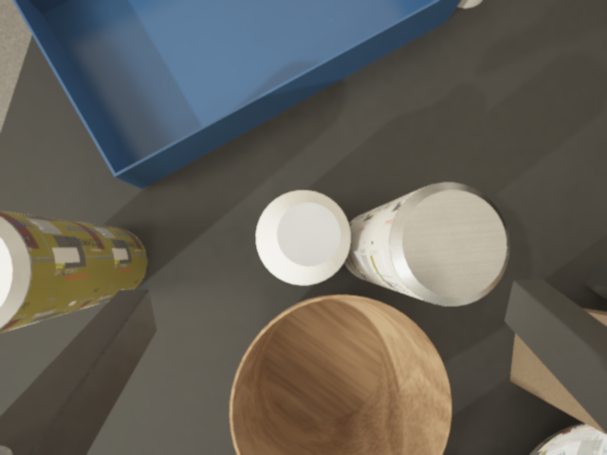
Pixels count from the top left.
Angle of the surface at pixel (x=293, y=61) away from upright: 90 degrees
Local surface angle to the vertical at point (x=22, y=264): 45 degrees
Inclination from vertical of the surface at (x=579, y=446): 54 degrees
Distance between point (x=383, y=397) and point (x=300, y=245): 0.158 m
